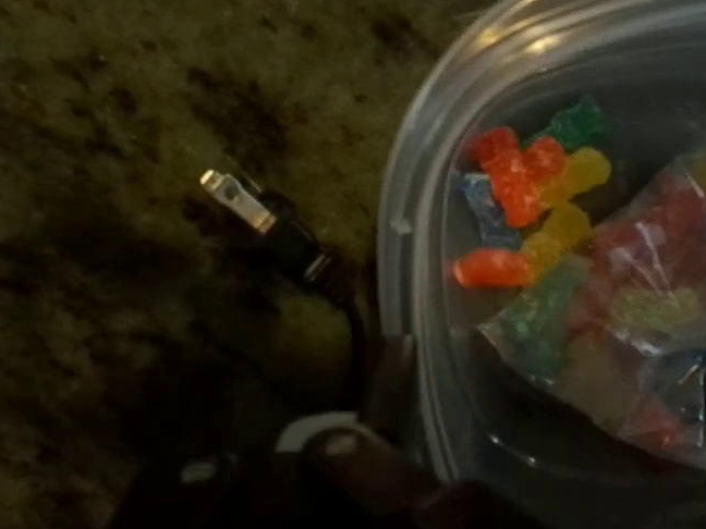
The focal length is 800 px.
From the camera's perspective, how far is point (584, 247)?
23.6 centimetres

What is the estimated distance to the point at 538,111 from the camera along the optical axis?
0.23 meters

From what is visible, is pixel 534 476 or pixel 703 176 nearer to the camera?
pixel 703 176

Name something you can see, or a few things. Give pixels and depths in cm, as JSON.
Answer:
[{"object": "orange-red gummy", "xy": [489, 267], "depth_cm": 23.8}]

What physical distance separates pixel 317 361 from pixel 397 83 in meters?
0.09

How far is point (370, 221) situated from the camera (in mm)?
254

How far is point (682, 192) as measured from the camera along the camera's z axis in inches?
8.66

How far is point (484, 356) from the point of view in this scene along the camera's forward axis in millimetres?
252

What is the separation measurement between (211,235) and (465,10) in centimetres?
10.2

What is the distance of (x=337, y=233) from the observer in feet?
0.84

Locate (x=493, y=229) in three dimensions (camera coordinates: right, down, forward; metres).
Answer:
(0.042, -0.011, 0.237)

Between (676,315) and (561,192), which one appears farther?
(561,192)

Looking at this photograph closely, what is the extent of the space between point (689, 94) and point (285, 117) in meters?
0.12

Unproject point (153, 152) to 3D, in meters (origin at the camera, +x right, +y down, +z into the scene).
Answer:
(-0.057, -0.032, 0.247)

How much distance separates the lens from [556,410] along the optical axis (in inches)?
10.03

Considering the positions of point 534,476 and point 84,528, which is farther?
point 84,528

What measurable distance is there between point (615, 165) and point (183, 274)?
13.7 cm

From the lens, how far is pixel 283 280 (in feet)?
0.85
